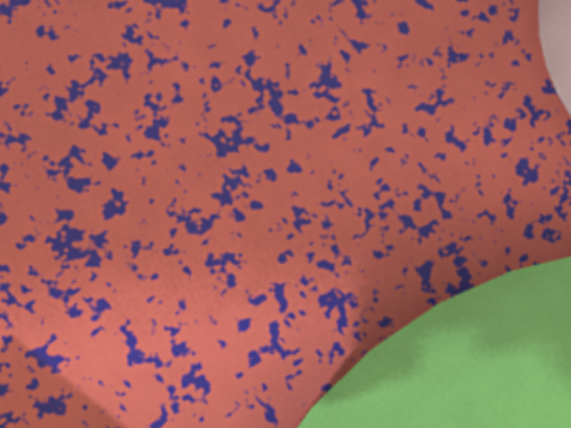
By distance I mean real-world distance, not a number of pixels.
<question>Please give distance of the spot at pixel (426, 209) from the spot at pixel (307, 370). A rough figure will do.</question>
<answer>The distance is about 5 cm.</answer>
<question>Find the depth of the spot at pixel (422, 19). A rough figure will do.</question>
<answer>Depth: 26 cm.</answer>
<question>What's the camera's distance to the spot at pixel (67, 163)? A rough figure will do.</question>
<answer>Roughly 25 cm from the viewpoint.</answer>
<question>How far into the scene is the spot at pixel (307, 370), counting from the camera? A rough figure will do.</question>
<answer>25 cm.</answer>
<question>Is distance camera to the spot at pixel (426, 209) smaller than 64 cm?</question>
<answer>yes</answer>
